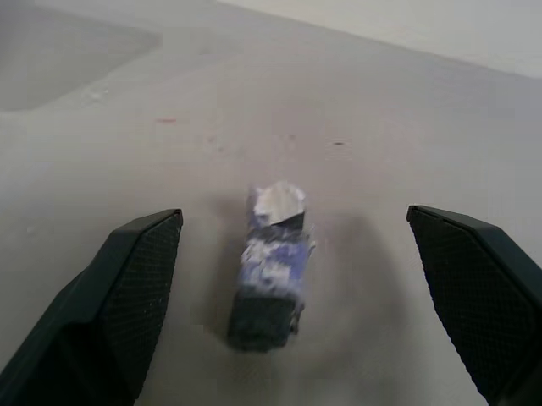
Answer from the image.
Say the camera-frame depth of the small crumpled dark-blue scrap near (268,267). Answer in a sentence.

Relative to the camera, the small crumpled dark-blue scrap near (268,267) sits at a depth of 8.5 cm.

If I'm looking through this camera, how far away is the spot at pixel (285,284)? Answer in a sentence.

In camera coordinates, the spot at pixel (285,284) has a depth of 8.2 cm.

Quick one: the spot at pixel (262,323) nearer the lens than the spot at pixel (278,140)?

Yes.

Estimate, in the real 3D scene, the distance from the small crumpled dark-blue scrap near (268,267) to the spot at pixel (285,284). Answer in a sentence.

The small crumpled dark-blue scrap near (268,267) and the spot at pixel (285,284) sit about 0.6 cm from each other.

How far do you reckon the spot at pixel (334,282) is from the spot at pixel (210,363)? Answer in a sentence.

A string stretched from the spot at pixel (334,282) to the spot at pixel (210,363) would measure 4.2 cm.

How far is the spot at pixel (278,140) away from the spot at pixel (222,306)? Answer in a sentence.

Taking depth into account, the spot at pixel (278,140) and the spot at pixel (222,306) are 8.2 cm apart.

